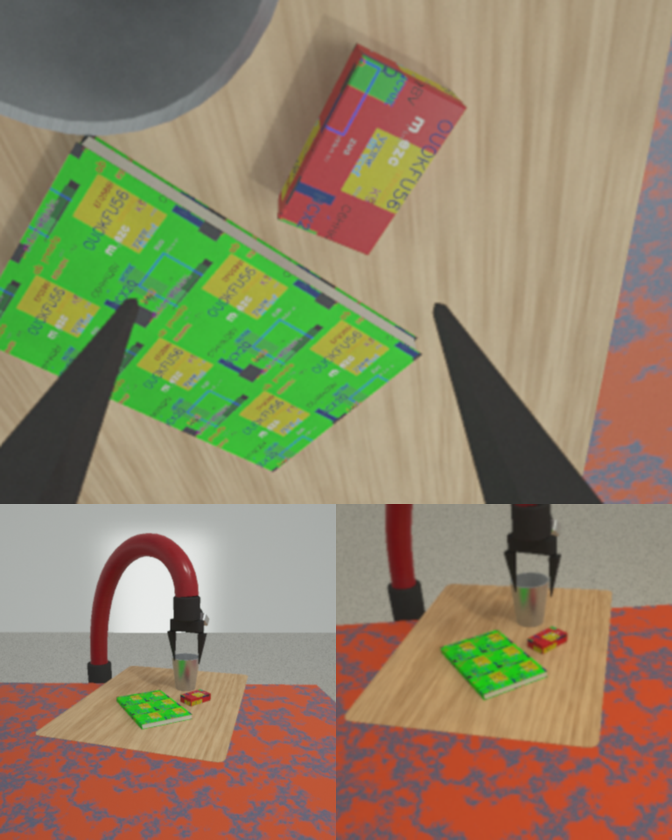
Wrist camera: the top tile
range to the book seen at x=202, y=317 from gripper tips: 140 mm
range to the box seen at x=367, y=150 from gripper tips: 93 mm
